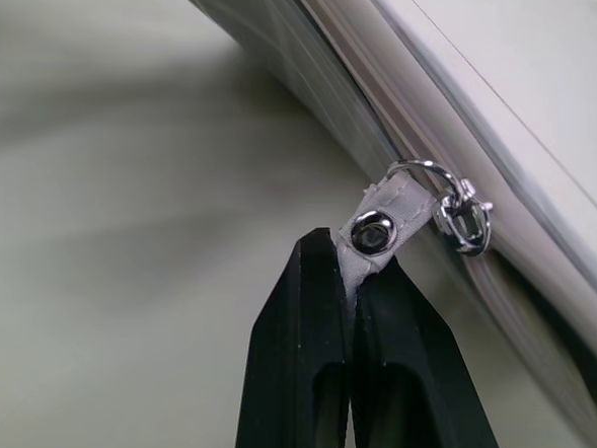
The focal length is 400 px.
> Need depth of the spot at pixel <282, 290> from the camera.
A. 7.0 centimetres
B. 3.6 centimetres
A.
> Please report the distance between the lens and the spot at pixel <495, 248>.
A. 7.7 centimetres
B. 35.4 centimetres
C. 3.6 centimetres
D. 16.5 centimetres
A.
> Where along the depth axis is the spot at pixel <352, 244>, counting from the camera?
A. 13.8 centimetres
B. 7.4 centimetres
B.
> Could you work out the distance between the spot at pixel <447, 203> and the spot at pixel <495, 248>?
1.2 centimetres
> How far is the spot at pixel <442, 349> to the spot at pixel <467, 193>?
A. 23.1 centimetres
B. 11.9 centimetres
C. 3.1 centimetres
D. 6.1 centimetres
C.
